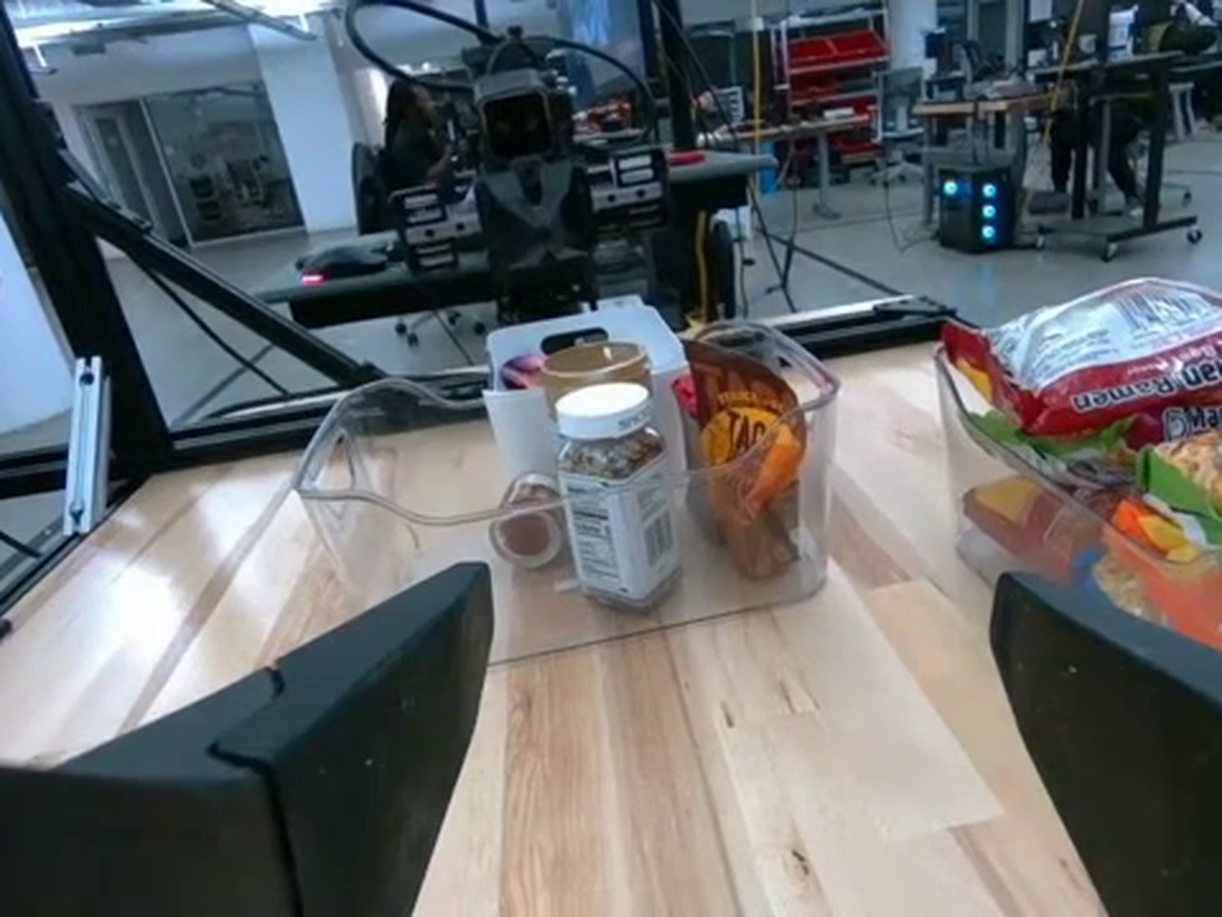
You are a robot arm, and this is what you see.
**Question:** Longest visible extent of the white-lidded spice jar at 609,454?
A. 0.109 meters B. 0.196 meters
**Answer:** A

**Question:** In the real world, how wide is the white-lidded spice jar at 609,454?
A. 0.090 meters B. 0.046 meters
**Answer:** B

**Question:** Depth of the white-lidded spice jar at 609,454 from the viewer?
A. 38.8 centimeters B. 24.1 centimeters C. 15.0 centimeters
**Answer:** A

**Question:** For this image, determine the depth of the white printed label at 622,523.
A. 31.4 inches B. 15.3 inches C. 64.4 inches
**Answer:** B

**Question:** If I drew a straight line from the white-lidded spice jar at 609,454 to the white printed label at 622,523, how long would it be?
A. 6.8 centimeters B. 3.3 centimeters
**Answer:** B

